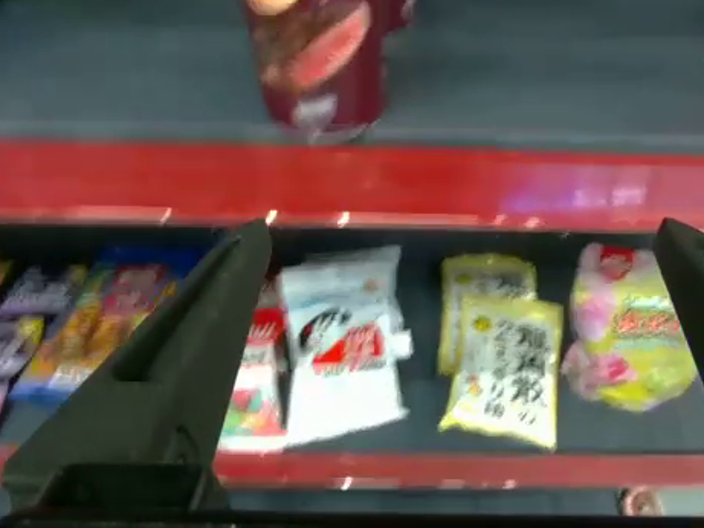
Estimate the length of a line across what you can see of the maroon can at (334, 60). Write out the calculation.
Physical size ≈ 5.9 cm
Endpoints: (257, 60), (382, 60)
Size in pixels = 382 - 257 = 125 px
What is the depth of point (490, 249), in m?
0.74
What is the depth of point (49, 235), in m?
0.73
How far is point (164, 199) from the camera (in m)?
0.26
